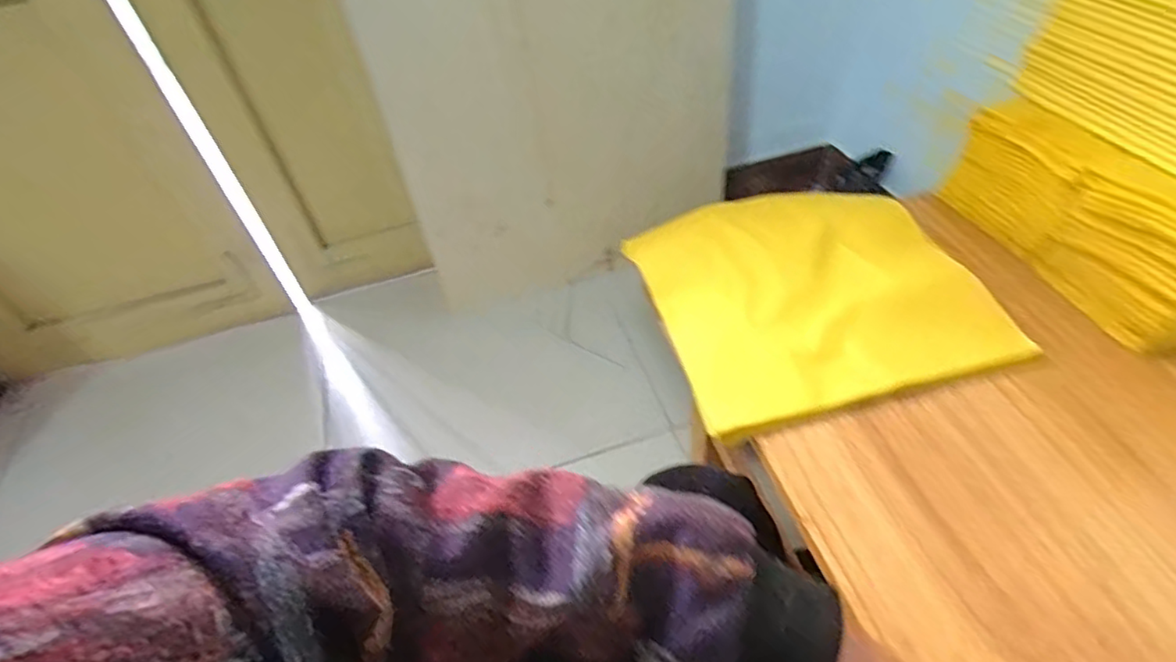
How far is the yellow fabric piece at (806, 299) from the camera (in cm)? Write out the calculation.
Edges: (624, 244), (1039, 352)
True span ≈ 42.9 cm
Span in the image = √((1039 − 624)² + (352 − 244)²) = 429 px
Focal length ≈ 620 px
Distance from the camera = focal length × true span ÷ span in the image = 620 × 42.9 ÷ 429 = 62.0 cm
